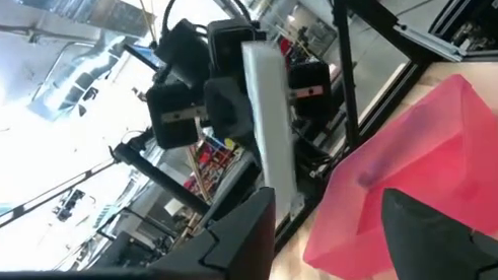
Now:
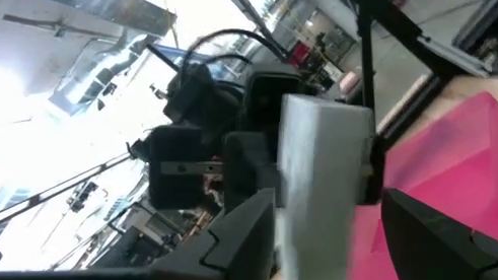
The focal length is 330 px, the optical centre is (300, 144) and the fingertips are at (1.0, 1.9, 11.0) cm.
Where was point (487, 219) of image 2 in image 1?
[462, 201]
